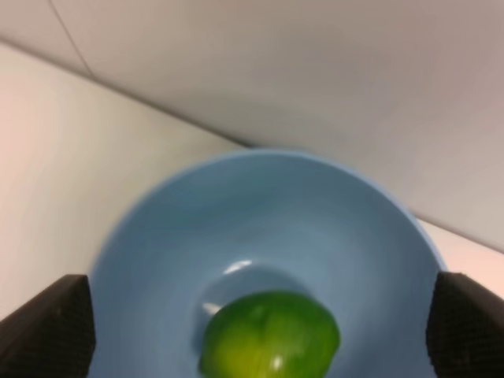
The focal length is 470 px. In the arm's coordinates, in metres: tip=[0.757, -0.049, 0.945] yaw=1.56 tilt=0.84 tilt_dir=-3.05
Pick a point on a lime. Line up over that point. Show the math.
Lime: at (269, 335)
Where the gripper would land: (293, 365)
Offset right in the picture ≈ -0.011 m
Offset up in the picture ≈ 0.015 m
Picture right, in the arm's axes = (cos(yaw), sin(yaw)) = (cos(1.56), sin(1.56)) = (0.011, 1.000)
Picture up, in the arm's axes = (-sin(yaw), cos(yaw)) = (-1.000, 0.011)
Move = offset right × picture right + offset up × picture up = -0.011 × (0.011, 1.000) + 0.015 × (-1.000, 0.011) = (-0.015, -0.011) m
Goal = tip + move = (0.757, -0.049) + (-0.015, -0.011) = (0.742, -0.060) m
Distance to move = √((-0.015)² + (-0.011)²) = 0.019 m
Already lined up (within 0.02 m)? 0.019 < 0.02, so yes
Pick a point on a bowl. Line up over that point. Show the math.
Bowl: at (157, 236)
Where the gripper would land: (293, 365)
Offset right in the picture ≈ -0.081 m
Offset up in the picture ≈ 0.078 m
Picture right, in the arm's axes = (cos(yaw), sin(yaw)) = (cos(1.56), sin(1.56)) = (0.011, 1.000)
Picture up, in the arm's axes = (-sin(yaw), cos(yaw)) = (-1.000, 0.011)
Move = offset right × picture right + offset up × picture up = -0.081 × (0.011, 1.000) + 0.078 × (-1.000, 0.011) = (-0.079, -0.080) m
Goal = tip + move = (0.757, -0.049) + (-0.079, -0.080) = (0.678, -0.129) m
Distance to move = √((-0.079)² + (-0.080)²) = 0.112 m
Already lined up (within 0.02 m)? 0.112 ≥ 0.02, so no
